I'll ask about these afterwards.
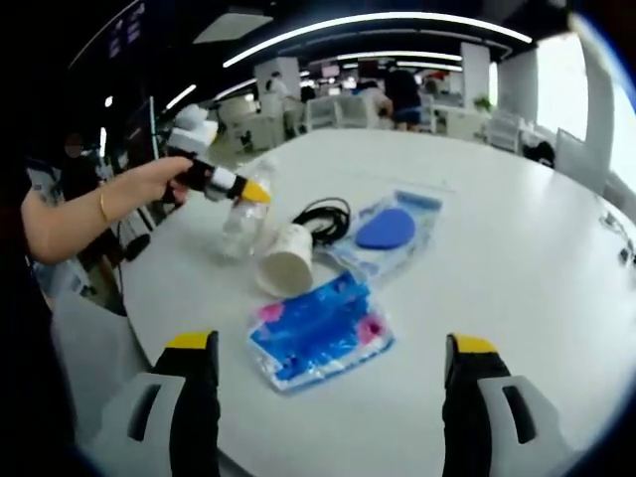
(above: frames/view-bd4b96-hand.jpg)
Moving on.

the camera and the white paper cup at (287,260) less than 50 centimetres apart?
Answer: yes
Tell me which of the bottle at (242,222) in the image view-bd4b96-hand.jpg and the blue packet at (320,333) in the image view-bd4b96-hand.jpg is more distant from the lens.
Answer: the bottle
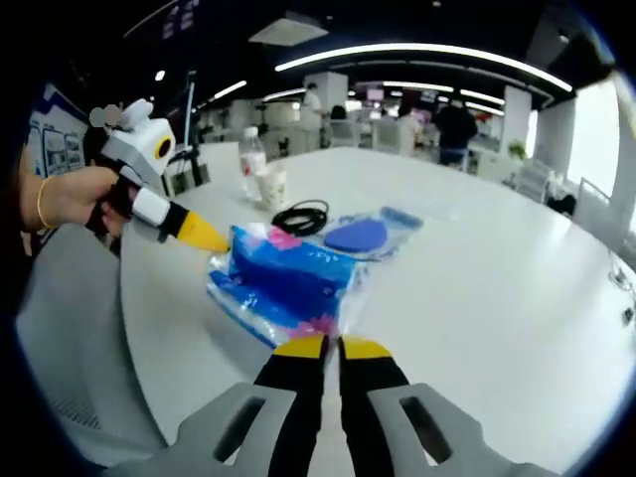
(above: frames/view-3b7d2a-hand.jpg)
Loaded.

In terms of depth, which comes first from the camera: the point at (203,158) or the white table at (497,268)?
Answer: the white table at (497,268)
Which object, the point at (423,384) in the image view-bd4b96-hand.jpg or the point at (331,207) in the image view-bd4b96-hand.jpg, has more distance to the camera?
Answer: the point at (331,207) in the image view-bd4b96-hand.jpg
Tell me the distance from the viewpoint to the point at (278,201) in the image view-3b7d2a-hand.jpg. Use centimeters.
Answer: roughly 43.1 centimetres
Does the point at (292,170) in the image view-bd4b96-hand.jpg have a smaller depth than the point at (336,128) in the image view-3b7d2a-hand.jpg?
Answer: yes
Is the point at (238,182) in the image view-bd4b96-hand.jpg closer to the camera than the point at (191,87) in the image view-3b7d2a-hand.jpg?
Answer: yes
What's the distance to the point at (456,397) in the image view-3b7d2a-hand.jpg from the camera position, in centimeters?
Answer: roughly 12.6 centimetres
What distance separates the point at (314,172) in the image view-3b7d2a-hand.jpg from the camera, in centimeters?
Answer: roughly 68.0 centimetres
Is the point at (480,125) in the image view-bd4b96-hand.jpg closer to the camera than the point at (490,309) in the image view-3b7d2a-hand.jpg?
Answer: no
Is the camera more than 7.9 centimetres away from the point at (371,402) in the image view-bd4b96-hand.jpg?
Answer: yes
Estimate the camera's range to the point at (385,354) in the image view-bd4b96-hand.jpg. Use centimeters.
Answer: roughly 18.6 centimetres
